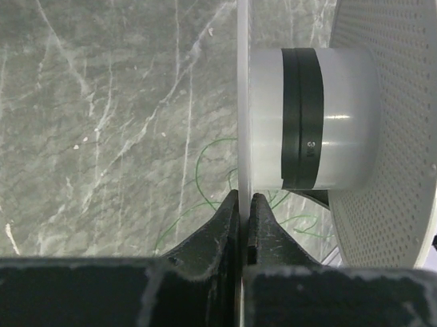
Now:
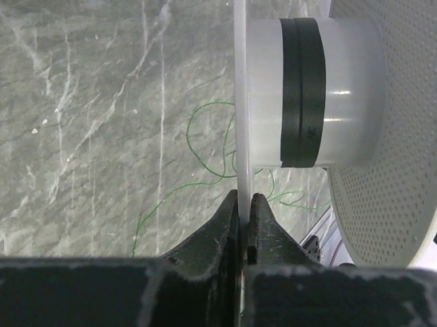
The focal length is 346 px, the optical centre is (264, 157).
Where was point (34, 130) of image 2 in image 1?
[76, 146]
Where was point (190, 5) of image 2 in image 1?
[219, 42]
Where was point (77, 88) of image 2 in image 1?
[115, 111]
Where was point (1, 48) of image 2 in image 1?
[56, 74]
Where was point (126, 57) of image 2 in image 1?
[159, 86]
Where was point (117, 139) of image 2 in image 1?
[146, 159]
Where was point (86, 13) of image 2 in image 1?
[128, 47]
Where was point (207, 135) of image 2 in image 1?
[227, 160]
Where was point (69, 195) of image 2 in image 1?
[99, 207]
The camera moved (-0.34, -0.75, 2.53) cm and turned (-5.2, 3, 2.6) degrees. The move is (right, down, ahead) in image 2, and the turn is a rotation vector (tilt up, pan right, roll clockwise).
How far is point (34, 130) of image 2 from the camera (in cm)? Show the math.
Match in image 1: (76, 146)
Lens distortion: small
Without the rotation = (76, 146) rotated by (5.2, -3, -2.6) degrees = (50, 123)
Shift in x = 50 - 34 = 16 px
Pixels from centre = 50 - 264 = -214 px
Depth = (focal length * move right - pixels from centre * move ahead) / shift = (346 * (-0.34) - (-214) * 2.53) / 16 = (-117.64 - (-541.42)) / 16 = 423.78 / 16 = 26.5 cm
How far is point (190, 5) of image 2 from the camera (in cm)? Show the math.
Match in image 1: (219, 42)
Lens distortion: small
Without the rotation = (219, 42) rotated by (5.2, -3, -2.6) degrees = (192, 7)
Shift in x = 192 - 190 = 2 px, too small to triangulate
Estimated depth ≈ 38.8 cm
